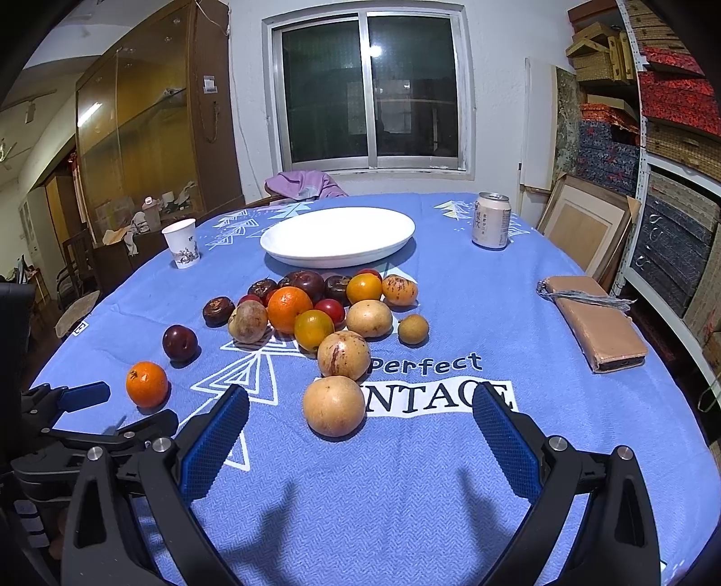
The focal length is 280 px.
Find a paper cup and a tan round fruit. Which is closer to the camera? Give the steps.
Paper cup: pixel (179, 235), depth ≈ 42.2 cm
Tan round fruit: pixel (414, 326), depth ≈ 24.7 cm
Comparison: 24.7 < 42.2
Closer: tan round fruit
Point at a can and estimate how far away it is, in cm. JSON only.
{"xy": [491, 210], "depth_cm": 39.6}
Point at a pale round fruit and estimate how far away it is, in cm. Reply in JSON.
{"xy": [334, 404], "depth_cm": 17.3}
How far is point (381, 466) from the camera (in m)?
0.158
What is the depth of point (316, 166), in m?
1.549
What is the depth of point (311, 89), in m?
1.275
